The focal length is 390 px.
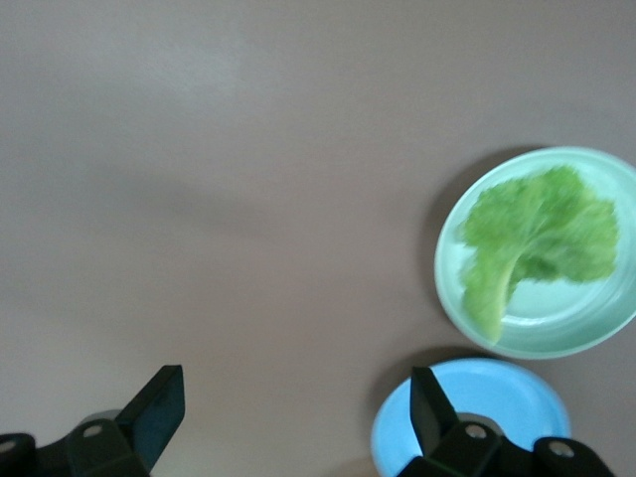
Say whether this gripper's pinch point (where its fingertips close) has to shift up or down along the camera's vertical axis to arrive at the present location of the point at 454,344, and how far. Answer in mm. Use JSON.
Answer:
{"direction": "down", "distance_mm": 46}

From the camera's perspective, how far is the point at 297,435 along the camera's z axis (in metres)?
0.454

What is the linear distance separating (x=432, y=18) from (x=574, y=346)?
33.3 centimetres

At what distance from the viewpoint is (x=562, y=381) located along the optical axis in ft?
1.330

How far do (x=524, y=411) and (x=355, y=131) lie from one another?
0.344m

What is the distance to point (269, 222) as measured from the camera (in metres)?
0.391

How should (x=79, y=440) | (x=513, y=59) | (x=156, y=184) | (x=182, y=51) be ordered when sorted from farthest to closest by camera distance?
(x=156, y=184)
(x=182, y=51)
(x=513, y=59)
(x=79, y=440)

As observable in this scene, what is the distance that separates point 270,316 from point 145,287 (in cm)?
14.2

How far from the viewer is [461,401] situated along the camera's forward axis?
0.413 meters

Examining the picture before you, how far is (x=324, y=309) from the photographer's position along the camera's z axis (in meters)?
0.410

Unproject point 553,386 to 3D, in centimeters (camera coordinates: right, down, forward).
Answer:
(24.8, 15.3, 40.8)

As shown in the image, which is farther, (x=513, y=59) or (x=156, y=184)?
(x=156, y=184)

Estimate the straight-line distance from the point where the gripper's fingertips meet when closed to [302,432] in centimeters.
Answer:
33.1

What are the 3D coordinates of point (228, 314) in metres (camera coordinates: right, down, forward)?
(-0.102, 0.078, 0.421)

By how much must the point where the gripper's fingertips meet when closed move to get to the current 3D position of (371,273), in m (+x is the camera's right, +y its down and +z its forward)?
(0.062, -0.031, 0.231)

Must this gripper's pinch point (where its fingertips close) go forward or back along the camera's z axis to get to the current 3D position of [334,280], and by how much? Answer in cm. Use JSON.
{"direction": "forward", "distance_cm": 23.7}

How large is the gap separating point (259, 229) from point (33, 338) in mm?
313

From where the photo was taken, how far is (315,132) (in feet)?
1.196

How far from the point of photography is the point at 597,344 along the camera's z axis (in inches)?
15.41

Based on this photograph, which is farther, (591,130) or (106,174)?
(106,174)

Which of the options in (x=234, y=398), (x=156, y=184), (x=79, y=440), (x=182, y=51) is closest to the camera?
(x=79, y=440)

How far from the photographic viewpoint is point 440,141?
14.05 inches

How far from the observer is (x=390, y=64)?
1.127ft

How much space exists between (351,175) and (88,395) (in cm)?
41.2

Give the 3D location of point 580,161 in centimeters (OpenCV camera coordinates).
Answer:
(22.4, -7.0, 33.0)

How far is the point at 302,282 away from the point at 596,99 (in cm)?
31.8

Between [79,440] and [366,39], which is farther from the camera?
[366,39]
